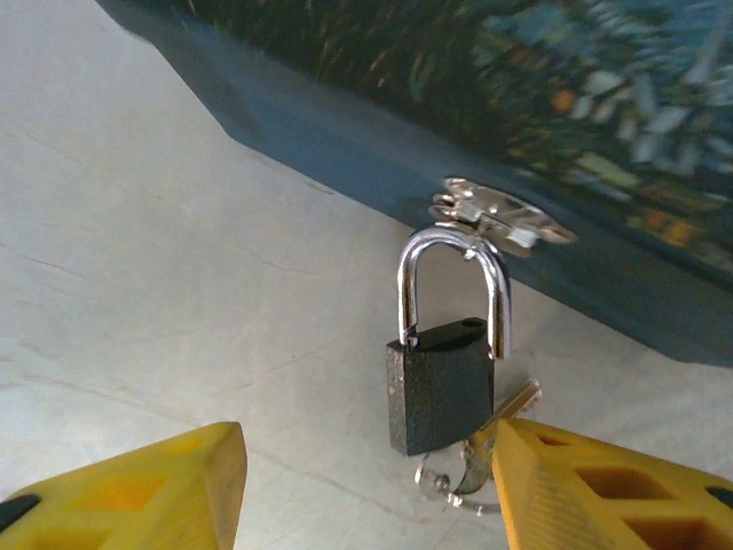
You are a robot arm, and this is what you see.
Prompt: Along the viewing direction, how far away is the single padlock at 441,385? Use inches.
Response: 4.3in

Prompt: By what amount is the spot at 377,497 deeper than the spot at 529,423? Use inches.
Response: 1.8in

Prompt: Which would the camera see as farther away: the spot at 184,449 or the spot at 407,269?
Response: The spot at 407,269

